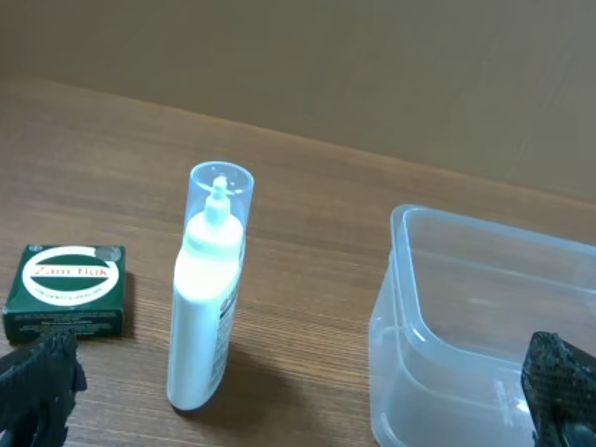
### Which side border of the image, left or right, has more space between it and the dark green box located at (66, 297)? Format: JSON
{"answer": "right"}

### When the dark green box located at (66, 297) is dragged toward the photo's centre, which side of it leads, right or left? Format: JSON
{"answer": "right"}

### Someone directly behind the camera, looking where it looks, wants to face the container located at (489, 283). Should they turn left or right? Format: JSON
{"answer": "right"}

